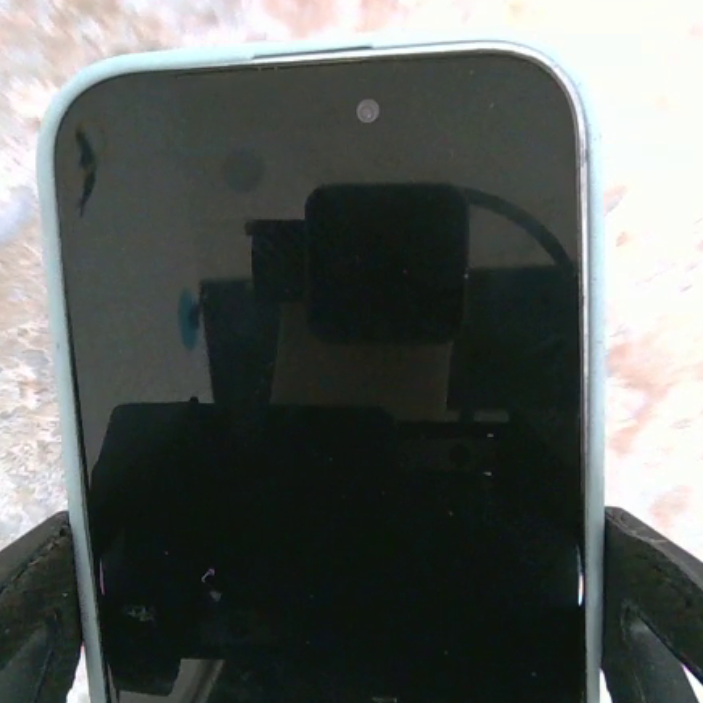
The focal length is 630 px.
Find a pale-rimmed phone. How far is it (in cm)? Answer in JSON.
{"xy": [320, 252], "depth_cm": 8.7}
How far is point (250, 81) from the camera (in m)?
0.085
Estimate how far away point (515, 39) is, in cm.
8.4
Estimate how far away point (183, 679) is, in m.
0.092
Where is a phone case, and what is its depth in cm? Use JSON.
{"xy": [376, 42], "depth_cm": 8.5}
